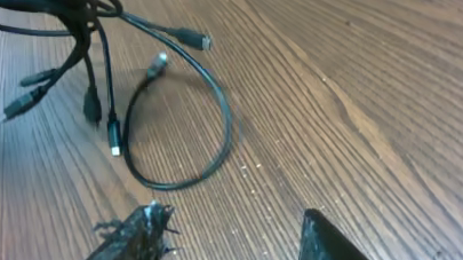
**distance from fingertips to the small black plug at x=93, y=104?**
29.0 cm

